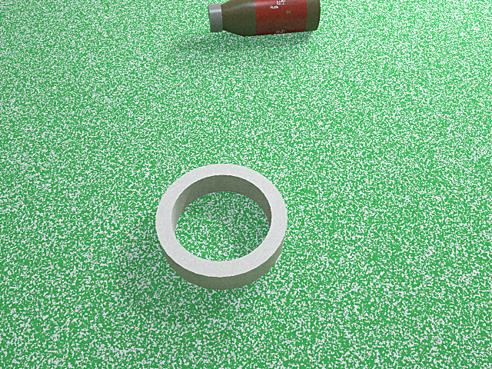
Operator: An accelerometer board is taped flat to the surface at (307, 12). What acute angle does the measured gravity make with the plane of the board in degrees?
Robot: 27 deg
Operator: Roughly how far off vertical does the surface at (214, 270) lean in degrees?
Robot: 90 deg
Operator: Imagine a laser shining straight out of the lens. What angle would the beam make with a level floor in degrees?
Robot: 55 deg
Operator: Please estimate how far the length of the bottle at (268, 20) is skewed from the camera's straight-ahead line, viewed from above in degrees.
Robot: 80 deg
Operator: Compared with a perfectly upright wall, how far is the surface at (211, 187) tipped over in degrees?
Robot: 0 deg
